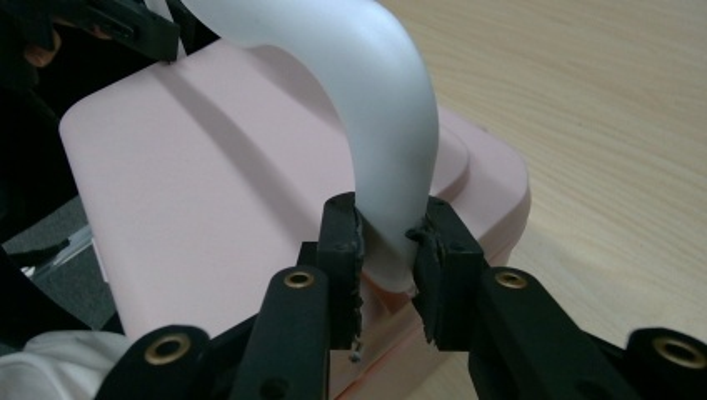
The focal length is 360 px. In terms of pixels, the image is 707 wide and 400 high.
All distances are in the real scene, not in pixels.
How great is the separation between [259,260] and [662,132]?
34.6 cm

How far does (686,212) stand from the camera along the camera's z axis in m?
0.258

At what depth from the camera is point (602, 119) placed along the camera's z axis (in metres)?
0.318

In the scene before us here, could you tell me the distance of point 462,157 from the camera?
15.1 centimetres

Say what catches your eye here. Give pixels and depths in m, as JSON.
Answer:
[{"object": "handle", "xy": [391, 142], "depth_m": 0.079}, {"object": "pink lid", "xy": [209, 190], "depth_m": 0.162}]

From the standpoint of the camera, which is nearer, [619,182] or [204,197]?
[204,197]

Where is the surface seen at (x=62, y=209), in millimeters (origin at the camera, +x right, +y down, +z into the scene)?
(-1030, 30, 1276)

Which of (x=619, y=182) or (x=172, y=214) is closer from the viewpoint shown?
(x=172, y=214)

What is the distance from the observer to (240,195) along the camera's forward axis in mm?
156

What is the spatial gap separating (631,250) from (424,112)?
25.7 cm

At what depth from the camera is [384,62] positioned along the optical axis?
7.4 centimetres

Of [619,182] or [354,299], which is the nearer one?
[354,299]

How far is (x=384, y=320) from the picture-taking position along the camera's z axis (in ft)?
0.338

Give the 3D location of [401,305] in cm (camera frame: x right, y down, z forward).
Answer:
(1.4, 3.1, 10.5)

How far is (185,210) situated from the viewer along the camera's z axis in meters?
0.155

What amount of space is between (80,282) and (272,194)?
126.2 centimetres

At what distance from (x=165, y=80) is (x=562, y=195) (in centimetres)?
29.2

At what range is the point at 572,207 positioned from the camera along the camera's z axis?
27.9 cm
